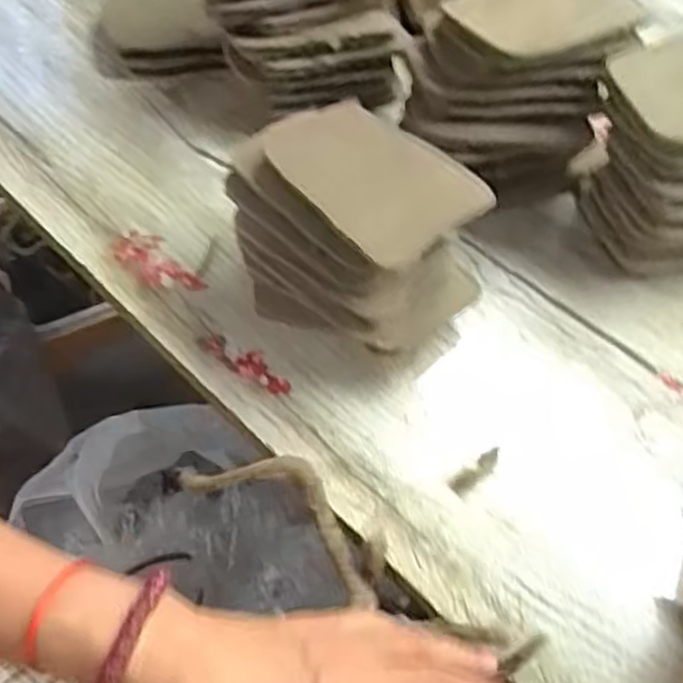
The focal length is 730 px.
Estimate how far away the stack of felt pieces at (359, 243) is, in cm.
43.2
